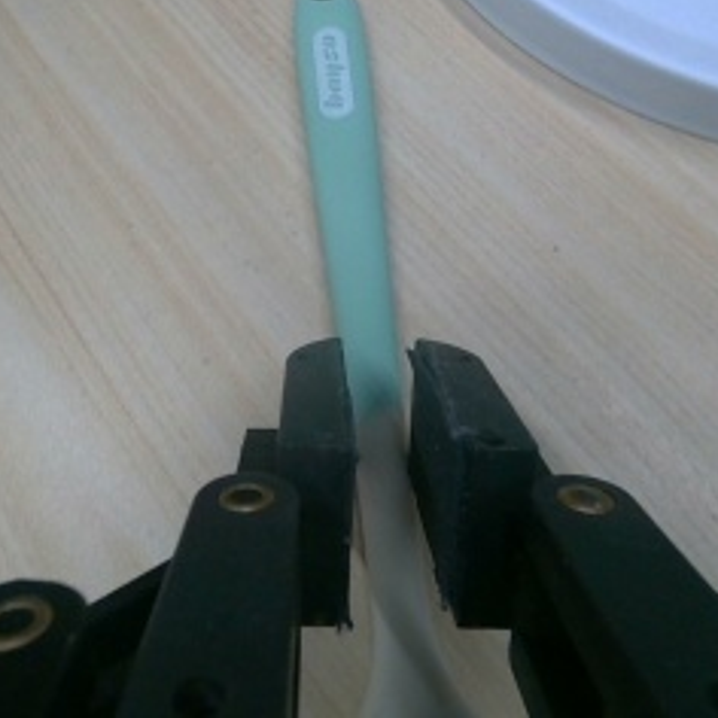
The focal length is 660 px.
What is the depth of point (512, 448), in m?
0.069
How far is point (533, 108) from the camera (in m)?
0.140
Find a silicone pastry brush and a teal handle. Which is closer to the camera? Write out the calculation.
Silicone pastry brush: at (409, 689), depth: about 10.4 cm
Teal handle: at (333, 71), depth: about 13.9 cm
Depths: 10.4 < 13.9
Closer: silicone pastry brush
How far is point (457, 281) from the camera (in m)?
0.128
